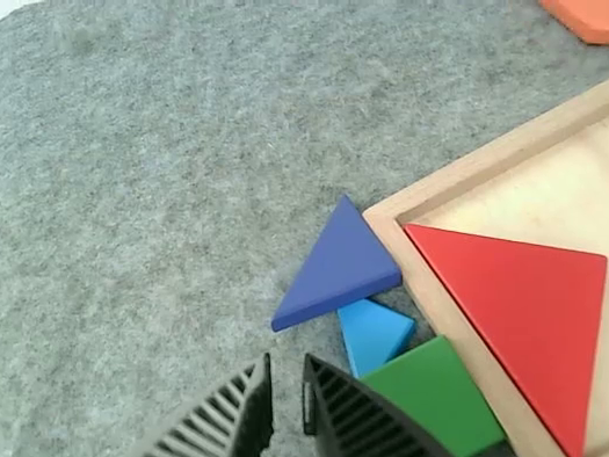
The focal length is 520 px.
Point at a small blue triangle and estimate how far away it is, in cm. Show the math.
Position in the image: (377, 333)
Edge pixels: (344, 342), (414, 326)
Size in pixels = √((414 − 344)² + (342 − 326)²) = 72 px
Real size ≈ 2.5 cm
Depth = focal length × real size / size in pixels = 520 × 2.5 / 72 = 18.1 cm
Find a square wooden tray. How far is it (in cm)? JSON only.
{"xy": [596, 176], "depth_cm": 19.7}
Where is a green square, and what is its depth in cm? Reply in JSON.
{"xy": [428, 383], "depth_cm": 16.3}
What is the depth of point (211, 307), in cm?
20.9
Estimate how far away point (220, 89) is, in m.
0.274
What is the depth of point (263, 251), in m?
0.217
